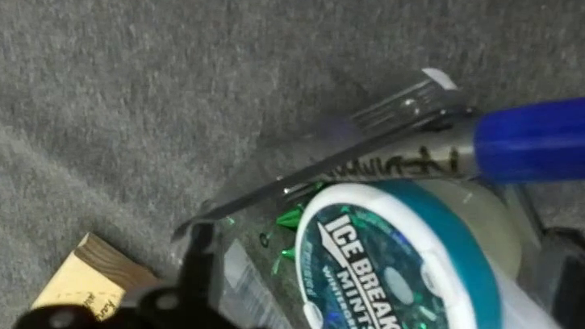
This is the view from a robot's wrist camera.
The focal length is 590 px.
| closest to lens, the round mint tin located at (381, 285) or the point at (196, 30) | The round mint tin located at (381, 285) |
